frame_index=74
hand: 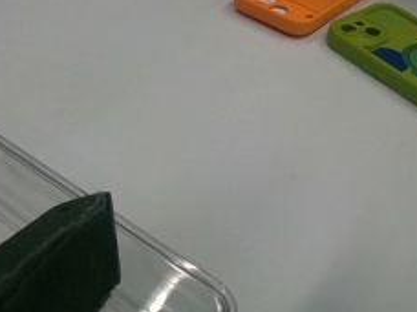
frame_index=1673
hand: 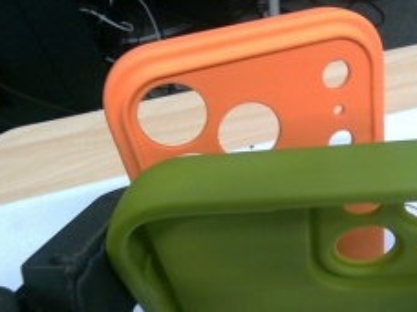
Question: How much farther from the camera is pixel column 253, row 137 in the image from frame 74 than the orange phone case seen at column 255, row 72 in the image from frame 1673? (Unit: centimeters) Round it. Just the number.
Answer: 14

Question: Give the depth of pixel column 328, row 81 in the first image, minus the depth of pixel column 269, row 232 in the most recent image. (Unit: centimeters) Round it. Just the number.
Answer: 19

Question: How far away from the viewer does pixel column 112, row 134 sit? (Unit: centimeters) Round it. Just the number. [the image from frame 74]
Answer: 25

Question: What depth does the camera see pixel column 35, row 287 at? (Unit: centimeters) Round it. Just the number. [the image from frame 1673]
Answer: 7

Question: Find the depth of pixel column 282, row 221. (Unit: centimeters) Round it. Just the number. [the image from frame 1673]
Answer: 7

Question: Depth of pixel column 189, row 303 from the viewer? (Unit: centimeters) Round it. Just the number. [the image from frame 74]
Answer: 17

